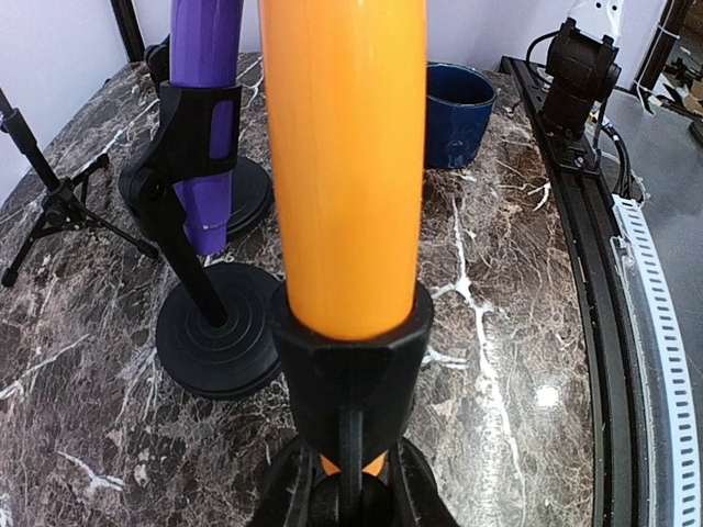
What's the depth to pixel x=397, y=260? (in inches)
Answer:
About 3.1in
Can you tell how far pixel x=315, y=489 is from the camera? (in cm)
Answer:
About 7.1cm
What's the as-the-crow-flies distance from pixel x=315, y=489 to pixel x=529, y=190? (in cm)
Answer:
About 38.1cm
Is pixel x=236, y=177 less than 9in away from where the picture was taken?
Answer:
No
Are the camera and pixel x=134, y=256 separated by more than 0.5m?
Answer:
No
